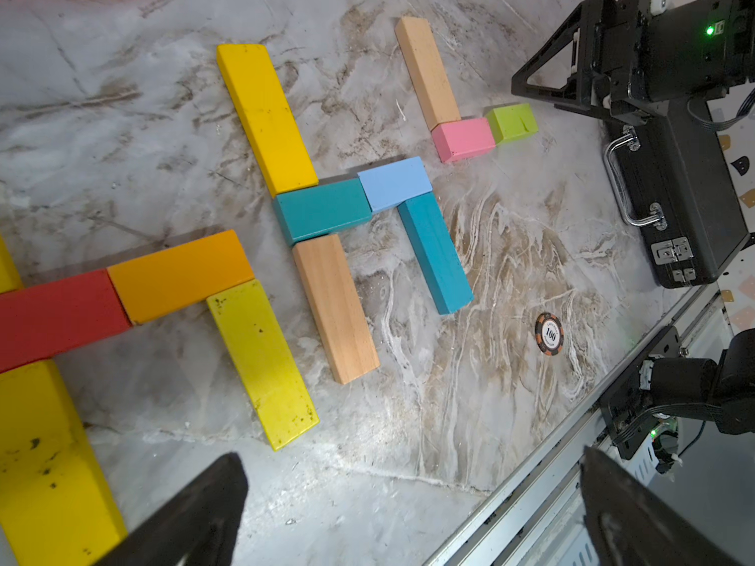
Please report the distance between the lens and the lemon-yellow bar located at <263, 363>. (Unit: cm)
approx. 19.3cm
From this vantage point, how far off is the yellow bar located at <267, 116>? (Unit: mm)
approx. 215mm
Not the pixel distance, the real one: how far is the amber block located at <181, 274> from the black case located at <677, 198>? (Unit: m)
approx. 0.528m
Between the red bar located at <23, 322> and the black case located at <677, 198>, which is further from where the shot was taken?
the black case
